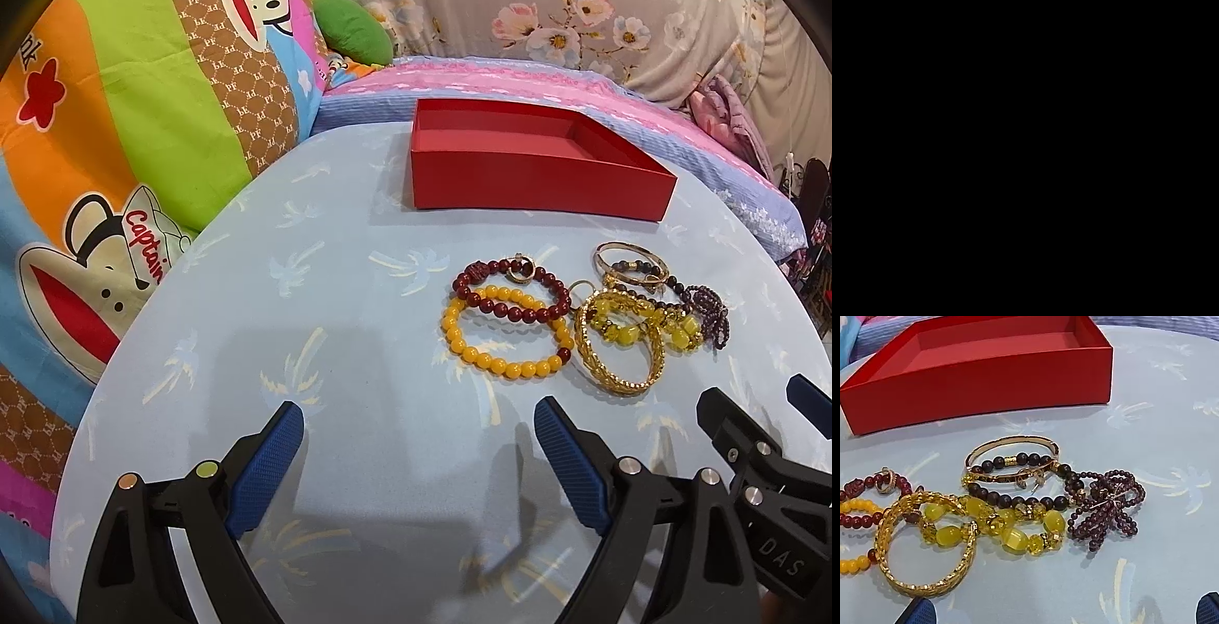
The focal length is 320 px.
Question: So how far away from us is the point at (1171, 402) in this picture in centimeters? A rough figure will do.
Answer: About 26cm from the camera.

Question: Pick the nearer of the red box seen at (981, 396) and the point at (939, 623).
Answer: Closer: the point at (939, 623)

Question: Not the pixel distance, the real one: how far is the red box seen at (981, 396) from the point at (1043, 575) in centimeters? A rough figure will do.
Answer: About 16cm apart.

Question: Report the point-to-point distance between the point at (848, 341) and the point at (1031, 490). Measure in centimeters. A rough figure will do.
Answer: Best guess: 56cm.

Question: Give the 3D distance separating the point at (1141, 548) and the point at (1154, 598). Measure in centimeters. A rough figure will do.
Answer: Approximately 3cm.

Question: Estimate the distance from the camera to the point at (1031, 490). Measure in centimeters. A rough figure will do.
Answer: I'd say 20cm.

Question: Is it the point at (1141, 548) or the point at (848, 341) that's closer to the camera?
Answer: The point at (1141, 548) is in front.

